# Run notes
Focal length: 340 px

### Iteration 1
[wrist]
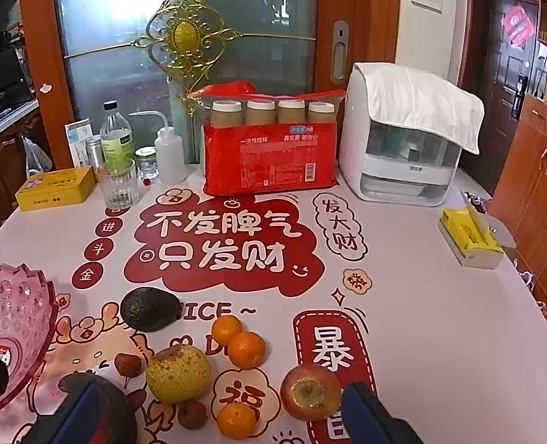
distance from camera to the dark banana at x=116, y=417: 273 mm

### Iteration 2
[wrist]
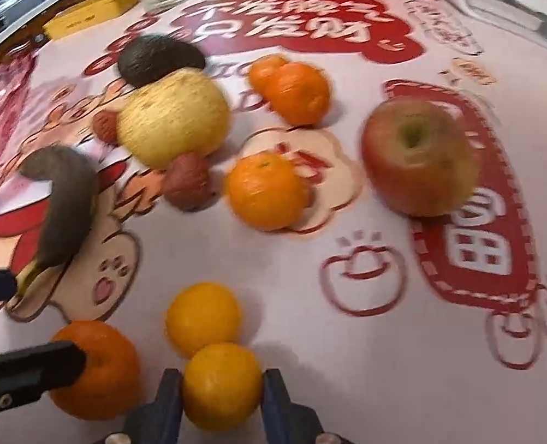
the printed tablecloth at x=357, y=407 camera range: 125 mm
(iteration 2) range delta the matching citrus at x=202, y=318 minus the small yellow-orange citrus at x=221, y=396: 28 mm

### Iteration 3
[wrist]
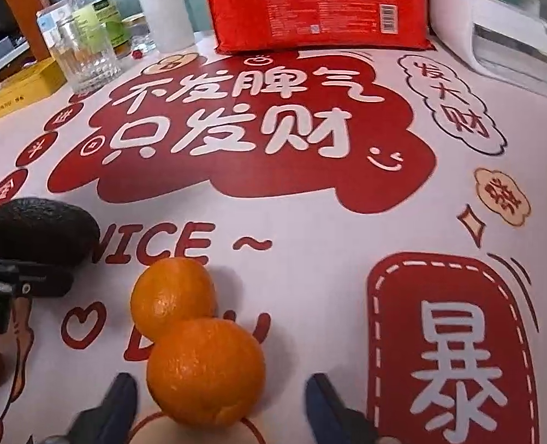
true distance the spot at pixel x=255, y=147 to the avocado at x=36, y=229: 158 mm

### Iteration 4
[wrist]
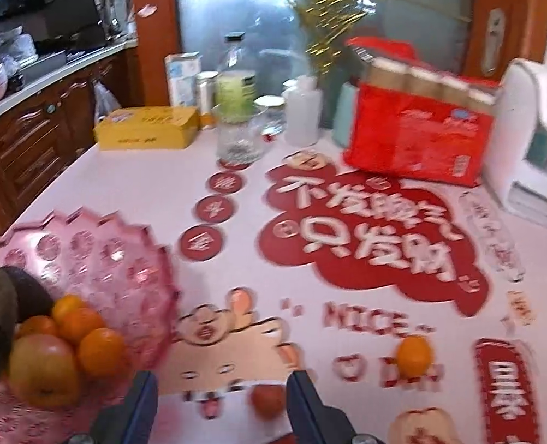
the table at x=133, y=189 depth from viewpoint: 469 mm
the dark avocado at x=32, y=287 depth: 252 mm
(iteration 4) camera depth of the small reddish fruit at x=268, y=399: 226 mm

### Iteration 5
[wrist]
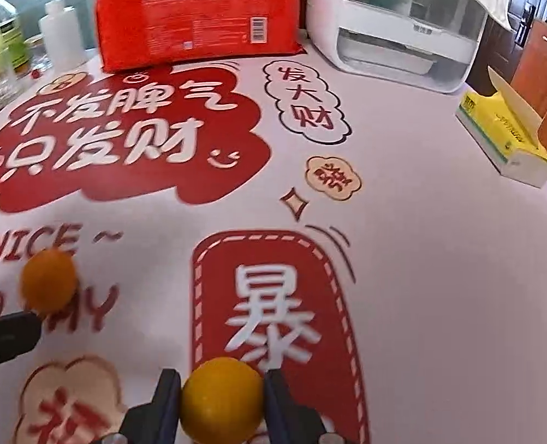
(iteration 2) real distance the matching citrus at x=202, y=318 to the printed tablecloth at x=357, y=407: 77 mm
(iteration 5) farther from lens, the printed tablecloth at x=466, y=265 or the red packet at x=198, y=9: the red packet
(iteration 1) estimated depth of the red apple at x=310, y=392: 303 mm
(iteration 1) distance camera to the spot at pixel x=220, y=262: 524 mm
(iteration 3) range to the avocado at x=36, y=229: 150 mm
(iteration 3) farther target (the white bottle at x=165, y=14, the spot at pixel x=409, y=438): the white bottle at x=165, y=14
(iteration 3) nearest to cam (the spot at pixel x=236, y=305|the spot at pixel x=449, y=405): the spot at pixel x=449, y=405
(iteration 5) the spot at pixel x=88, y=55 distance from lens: 460 mm
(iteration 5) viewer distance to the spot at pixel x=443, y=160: 335 mm
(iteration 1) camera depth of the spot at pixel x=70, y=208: 639 mm
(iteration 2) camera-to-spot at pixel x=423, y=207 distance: 155 mm
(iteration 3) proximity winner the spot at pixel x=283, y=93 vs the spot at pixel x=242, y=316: the spot at pixel x=242, y=316
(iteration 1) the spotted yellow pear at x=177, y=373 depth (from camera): 301 mm
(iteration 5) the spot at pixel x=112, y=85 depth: 377 mm
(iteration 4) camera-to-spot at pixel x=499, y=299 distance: 364 mm
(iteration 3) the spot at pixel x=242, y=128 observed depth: 262 mm
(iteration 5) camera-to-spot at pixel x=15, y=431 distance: 116 mm
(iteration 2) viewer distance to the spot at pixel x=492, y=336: 137 mm
